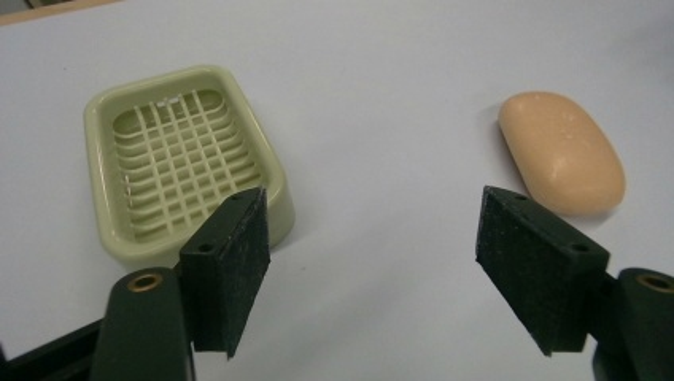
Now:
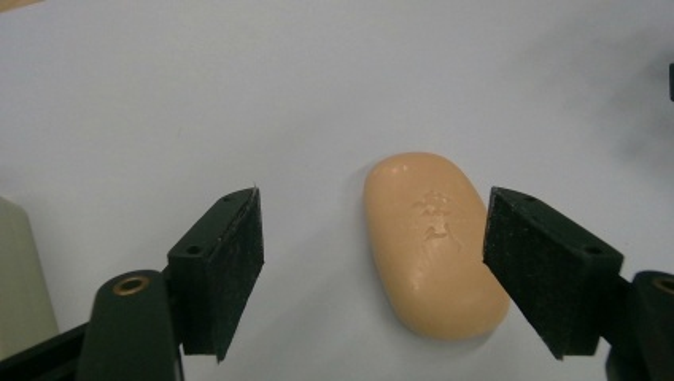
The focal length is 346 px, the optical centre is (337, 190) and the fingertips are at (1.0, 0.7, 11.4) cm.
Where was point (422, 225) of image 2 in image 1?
[553, 133]
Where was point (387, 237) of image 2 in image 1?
[524, 141]
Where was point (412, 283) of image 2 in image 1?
[548, 170]
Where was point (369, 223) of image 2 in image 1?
[506, 135]
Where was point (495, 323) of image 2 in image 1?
[615, 205]
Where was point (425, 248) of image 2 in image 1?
[557, 147]
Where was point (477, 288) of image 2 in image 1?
[601, 178]
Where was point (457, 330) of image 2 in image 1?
[585, 206]
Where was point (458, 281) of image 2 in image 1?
[585, 174]
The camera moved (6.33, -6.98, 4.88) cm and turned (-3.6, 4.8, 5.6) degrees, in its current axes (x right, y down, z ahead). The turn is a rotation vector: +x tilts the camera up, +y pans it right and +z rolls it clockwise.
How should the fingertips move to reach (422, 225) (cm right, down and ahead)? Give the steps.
In image 1: (553, 133)
Lens distortion: small
Corrected for the turn = (553, 133) rotated by (3.6, -4.8, -5.6) degrees = (510, 95)
Parallax in y = 95 - 225 = -130 px
Pixels from centre = 95 - 190 = -95 px
Depth = (focal length × move down - pixels from centre × move ahead) / parallax = (346 × (-6.98) - (-95) × 4.88) / (-130) = (-2415.08 - (-463.6)) / (-130) = -1951.48 / (-130) = 15.0 cm
Right of the camera = (x - centre x) × depth / focal length = (422 - 337) × 15.0 / 346 = 3.7 cm
Down from the camera = (y - centre y) × depth / focal length = (225 - 190) × 15.0 / 346 = 1.5 cm
Offset = (right, down, depth) - fingertips = (3.7, 1.5, 15.0) - (1.0, 0.7, 11.4) = (2.7, 0.8, 3.6) cm
Between the fingers? no
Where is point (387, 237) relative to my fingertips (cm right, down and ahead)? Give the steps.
In image 1: (524, 141)
Lens distortion: small
Corrected for the turn = (524, 141) rotated by (3.6, -4.8, -5.6) degrees = (484, 105)
Parallax in y = 105 - 237 = -132 px
Pixels from centre = 105 - 190 = -85 px
Depth = (focal length × move down - pixels from centre × move ahead) / parallax = (346 × (-6.98) - (-85) × 4.88) / (-132) = (-2415.08 - (-414.8)) / (-132) = -2000.28 / (-132) = 15.2 cm
Right of the camera = (x - centre x) × depth / focal length = (387 - 337) × 15.2 / 346 = 2.2 cm
Down from the camera = (y - centre y) × depth / focal length = (237 - 190) × 15.2 / 346 = 2.1 cm
Offset = (right, down, depth) - fingertips = (2.2, 2.1, 15.2) - (1.0, 0.7, 11.4) = (1.2, 1.4, 3.8) cm
Between the fingers? no
